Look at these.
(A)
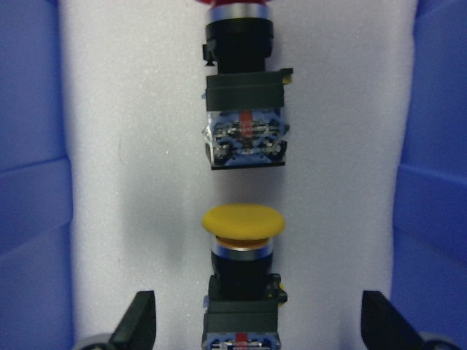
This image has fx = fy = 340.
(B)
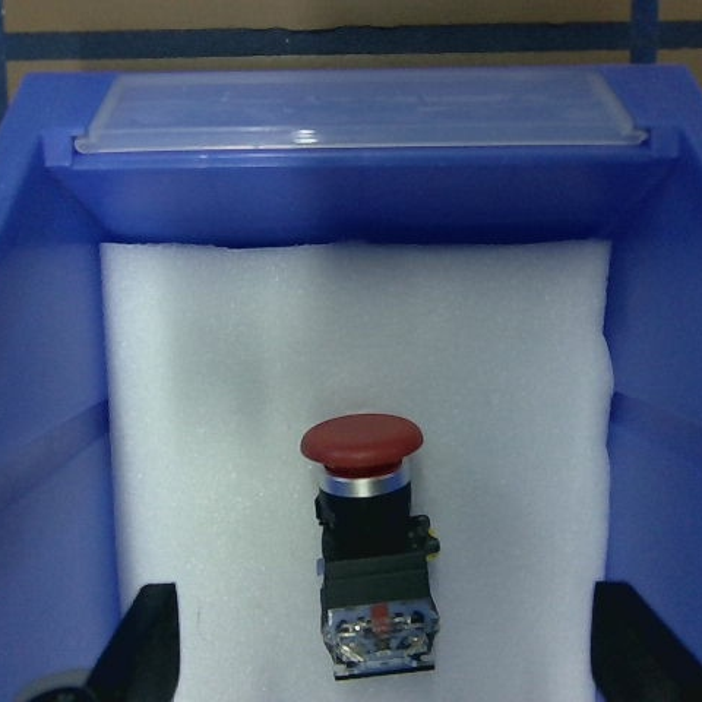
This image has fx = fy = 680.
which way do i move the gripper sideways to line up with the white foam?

left

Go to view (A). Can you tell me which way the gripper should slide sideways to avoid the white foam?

right

